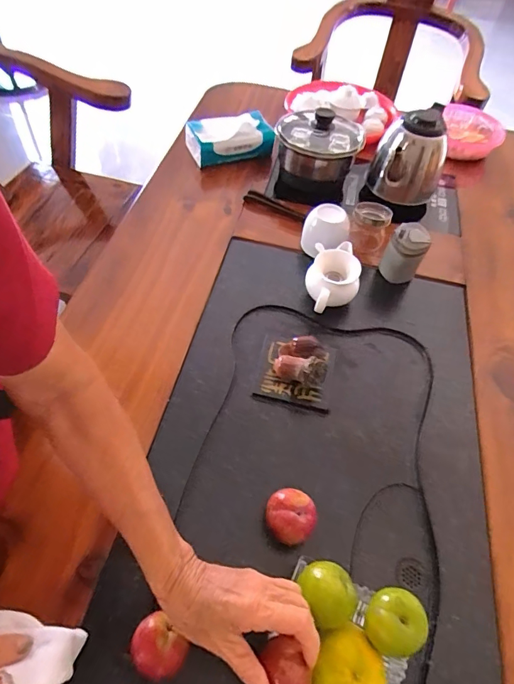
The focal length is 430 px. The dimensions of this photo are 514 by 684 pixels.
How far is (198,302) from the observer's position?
2.197 feet

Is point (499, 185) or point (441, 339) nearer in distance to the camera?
point (441, 339)

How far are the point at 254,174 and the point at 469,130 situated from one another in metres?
0.52

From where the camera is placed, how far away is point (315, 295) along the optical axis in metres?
0.66

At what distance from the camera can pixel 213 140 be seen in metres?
0.83

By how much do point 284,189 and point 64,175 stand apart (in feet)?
2.73

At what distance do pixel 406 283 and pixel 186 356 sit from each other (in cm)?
37.3

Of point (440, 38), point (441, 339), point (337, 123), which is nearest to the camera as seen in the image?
point (441, 339)

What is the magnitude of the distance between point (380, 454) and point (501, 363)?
0.796 feet

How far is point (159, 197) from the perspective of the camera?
79.5 cm

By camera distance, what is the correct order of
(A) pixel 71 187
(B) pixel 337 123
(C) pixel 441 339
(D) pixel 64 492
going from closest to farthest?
(D) pixel 64 492, (C) pixel 441 339, (B) pixel 337 123, (A) pixel 71 187

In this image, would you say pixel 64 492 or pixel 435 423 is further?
pixel 435 423

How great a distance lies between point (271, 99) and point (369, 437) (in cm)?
91.8

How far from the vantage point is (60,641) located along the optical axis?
363mm

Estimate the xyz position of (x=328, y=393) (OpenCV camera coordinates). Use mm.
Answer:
(97, 70, 587)

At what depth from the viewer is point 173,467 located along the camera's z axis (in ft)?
1.67

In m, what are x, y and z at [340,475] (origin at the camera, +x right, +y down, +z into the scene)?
(0.101, 0.162, 0.524)

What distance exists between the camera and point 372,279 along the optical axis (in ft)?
2.36

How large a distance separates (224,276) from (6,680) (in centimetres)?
53.3

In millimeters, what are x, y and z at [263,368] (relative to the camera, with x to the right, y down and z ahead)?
(9, 36, 593)

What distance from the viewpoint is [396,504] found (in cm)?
50.9

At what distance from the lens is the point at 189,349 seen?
60.8 centimetres

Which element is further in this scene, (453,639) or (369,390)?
(369,390)
